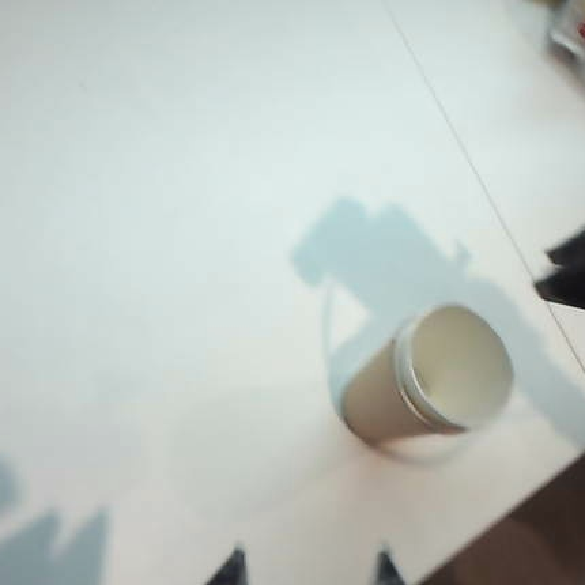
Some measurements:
The cup at x=442, y=377 sits 41 cm from the camera.
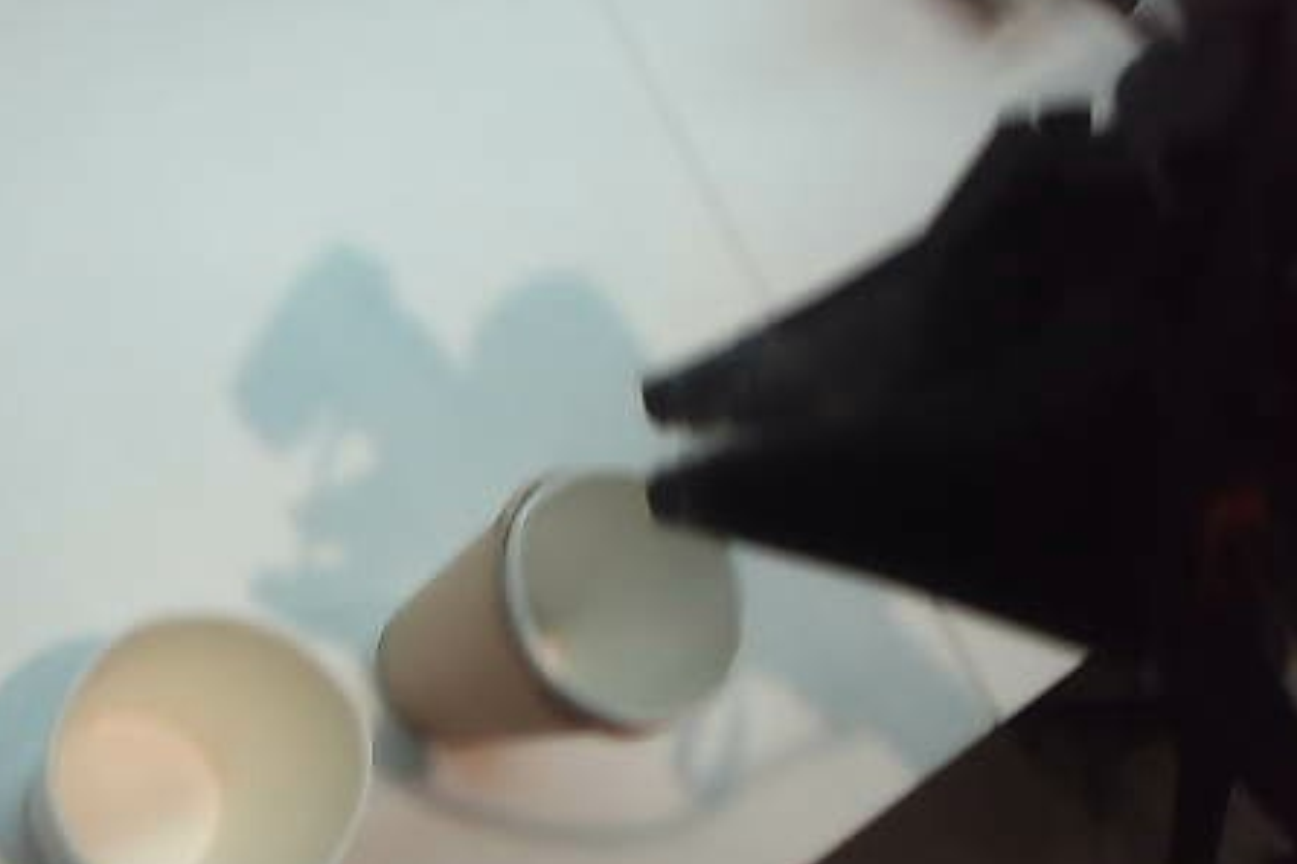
The cup at x=588, y=618 sits 39 cm from the camera.
